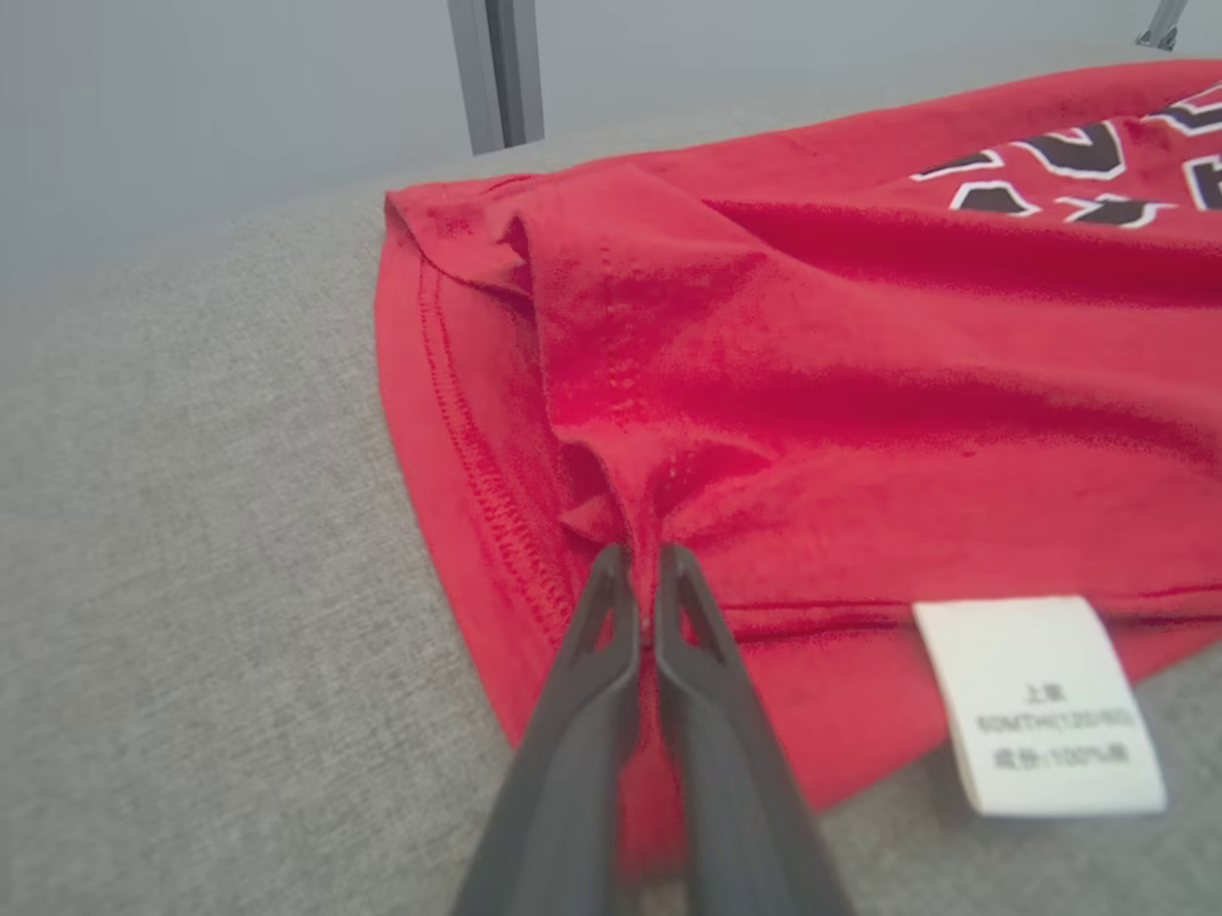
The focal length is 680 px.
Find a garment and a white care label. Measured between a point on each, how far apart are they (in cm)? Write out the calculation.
Garment: pixel (1065, 334), depth: about 14.6 cm
White care label: pixel (1053, 743), depth: about 8.5 cm
Difference in the image plane: about 7.6 cm
Depth difference = 14.6 - 8.5 = 6.1 cm
Distance = sqrt(difference in the image plane^2 + depth difference^2) = sqrt(7.6^2 + 6.1^2) = 9.7 cm
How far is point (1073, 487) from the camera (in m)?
0.11
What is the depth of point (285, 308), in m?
0.18
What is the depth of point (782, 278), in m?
0.12
